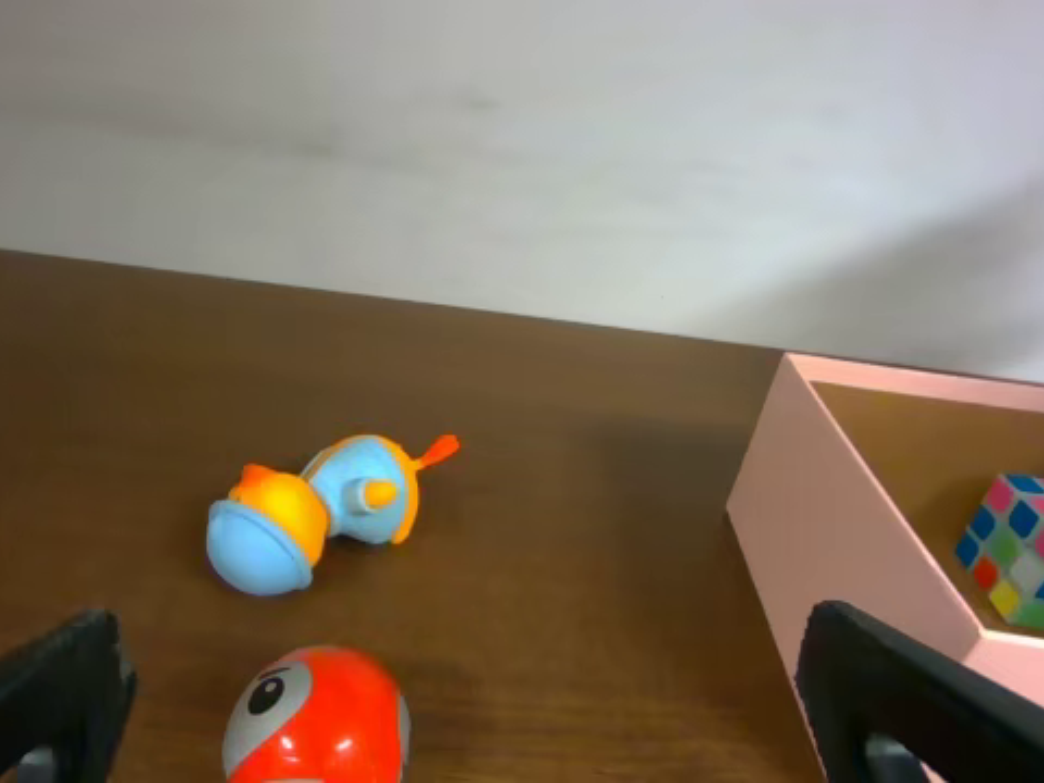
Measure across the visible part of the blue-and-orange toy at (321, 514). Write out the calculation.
Real size ≈ 9.7 cm
Edges: (208, 544), (416, 489)
Size in pixels = √((416 − 208)² + (544 − 489)²) = 215 px
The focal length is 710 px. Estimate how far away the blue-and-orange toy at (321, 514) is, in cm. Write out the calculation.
Depth = focal length × real size ÷ size in pixels = 710 × 9.7 ÷ 215 = 32.0 cm
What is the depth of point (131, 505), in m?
0.363
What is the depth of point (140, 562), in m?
0.330
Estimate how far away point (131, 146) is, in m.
0.585
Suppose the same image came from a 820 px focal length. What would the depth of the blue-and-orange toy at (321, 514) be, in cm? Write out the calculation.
Depth = focal length × real size ÷ size in pixels = 820 × 9.7 ÷ 215 = 37.0 cm
